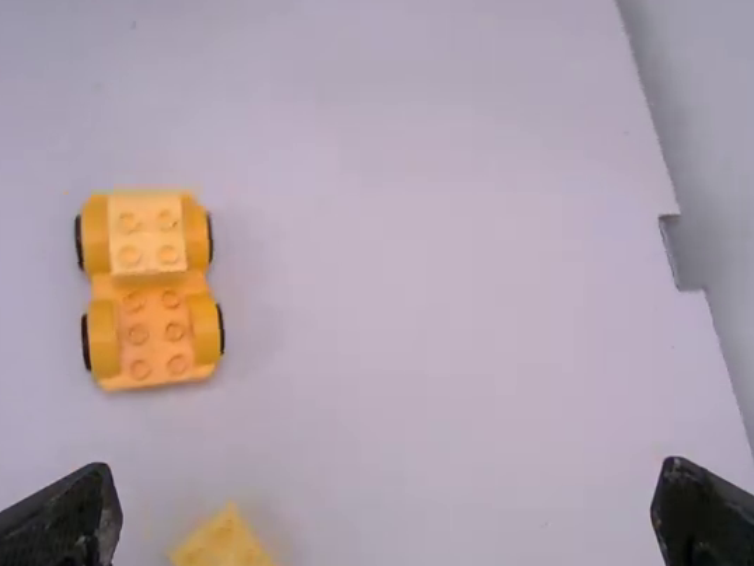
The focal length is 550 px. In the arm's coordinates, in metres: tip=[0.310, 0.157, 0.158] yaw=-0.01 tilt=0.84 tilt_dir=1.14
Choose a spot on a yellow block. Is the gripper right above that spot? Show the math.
Yellow block: at (226, 561)
Spot straight below the gripper: (222, 468)
Gap right in the picture ≈ 0.001 m
Gap up in the picture ≈ -0.039 m
Picture right, in the arm's axes = (cos(yaw), sin(yaw)) = (cos(-0.01), sin(-0.01)) = (1.000, -0.010)
Picture up, in the arm's axes = (-sin(yaw), cos(yaw)) = (0.010, 1.000)
Move = gap right × picture right + gap up × picture up = 0.001 × (1.000, -0.010) + (-0.039) × (0.010, 1.000) = (0.001, -0.039) m
New position = tip + move = (0.310, 0.157) + (0.001, -0.039) = (0.311, 0.118) m
Distance to move = √(0.001² + (-0.039)²) = 0.039 m
Lined up (within 0.02 m)? 0.039 ≥ 0.02, so no
